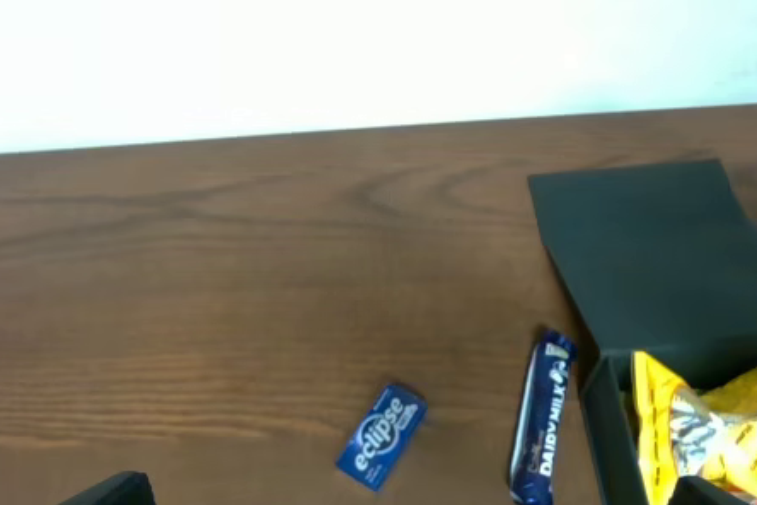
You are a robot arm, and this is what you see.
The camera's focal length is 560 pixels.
<question>The blue Oreo packet at [379, 441] is fixed in place; which horizontal direction should the lid at [679, 275] be shifted to reach it?</question>
<answer>left</answer>
<question>Hey, can you tell me if the blue Oreo packet at [379, 441] is narrower than 0.8 inches?</question>
<answer>no</answer>
<question>Using the blue Oreo packet at [379, 441] as the origin, is the lid at [679, 275] up or down along the image's vertical axis?</question>
<answer>up</answer>
